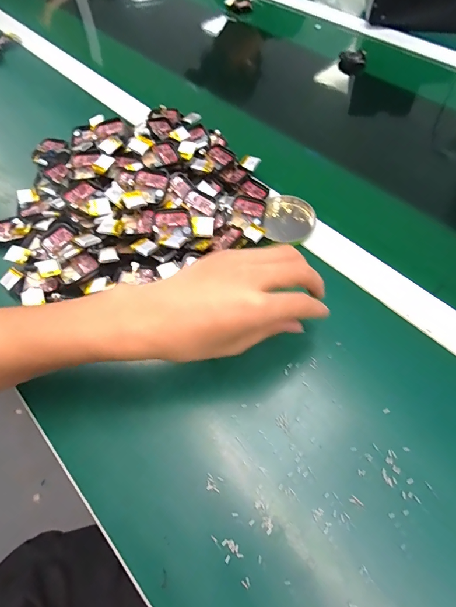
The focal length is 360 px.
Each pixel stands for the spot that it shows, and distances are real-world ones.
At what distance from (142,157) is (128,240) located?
0.350 ft

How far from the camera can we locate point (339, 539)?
0.803 feet

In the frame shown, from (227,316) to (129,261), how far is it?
17.2cm

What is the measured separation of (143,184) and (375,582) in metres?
0.38

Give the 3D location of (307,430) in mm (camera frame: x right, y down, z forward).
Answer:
(63, 100, 282)

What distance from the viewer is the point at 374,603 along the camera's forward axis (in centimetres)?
22.6

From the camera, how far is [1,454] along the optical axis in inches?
37.84

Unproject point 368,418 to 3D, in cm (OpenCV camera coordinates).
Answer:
(11.1, 9.1, 28.4)

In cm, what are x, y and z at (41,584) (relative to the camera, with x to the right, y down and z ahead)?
(-18.0, 27.2, 34.5)

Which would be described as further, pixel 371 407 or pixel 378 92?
pixel 378 92

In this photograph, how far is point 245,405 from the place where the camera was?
295 millimetres

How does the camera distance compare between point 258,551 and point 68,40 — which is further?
point 68,40

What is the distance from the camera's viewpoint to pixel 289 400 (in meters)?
0.30

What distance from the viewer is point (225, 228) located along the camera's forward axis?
0.36 meters

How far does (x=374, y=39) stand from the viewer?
0.64 m

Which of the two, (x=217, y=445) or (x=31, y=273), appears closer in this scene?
(x=217, y=445)

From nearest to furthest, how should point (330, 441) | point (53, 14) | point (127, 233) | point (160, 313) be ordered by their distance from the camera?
1. point (160, 313)
2. point (330, 441)
3. point (127, 233)
4. point (53, 14)

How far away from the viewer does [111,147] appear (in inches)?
15.51

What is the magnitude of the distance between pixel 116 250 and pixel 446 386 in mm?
323

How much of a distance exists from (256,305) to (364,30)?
683 mm

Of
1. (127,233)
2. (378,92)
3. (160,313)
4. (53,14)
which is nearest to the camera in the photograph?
(160,313)

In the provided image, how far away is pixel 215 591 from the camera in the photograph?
0.772 ft

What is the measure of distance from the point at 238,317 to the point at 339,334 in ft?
0.45
